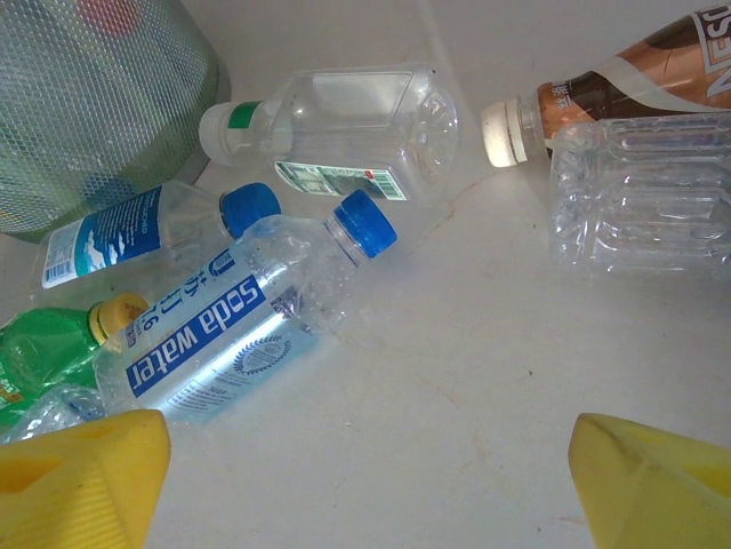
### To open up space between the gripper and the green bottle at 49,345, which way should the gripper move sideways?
right

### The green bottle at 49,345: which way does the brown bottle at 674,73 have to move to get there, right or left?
left

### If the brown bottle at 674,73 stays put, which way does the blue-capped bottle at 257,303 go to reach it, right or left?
right

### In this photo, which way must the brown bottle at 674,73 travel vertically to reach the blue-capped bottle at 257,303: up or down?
down

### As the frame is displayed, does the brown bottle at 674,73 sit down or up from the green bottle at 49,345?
up

